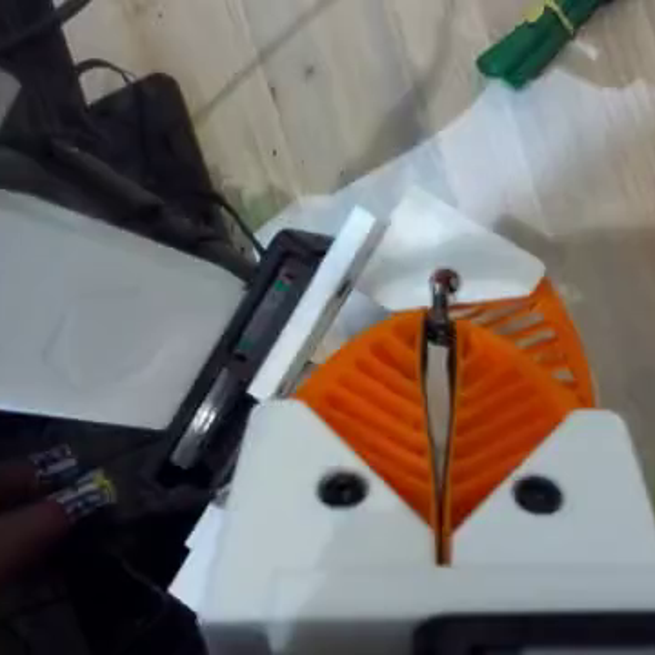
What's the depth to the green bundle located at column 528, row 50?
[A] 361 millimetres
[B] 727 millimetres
A
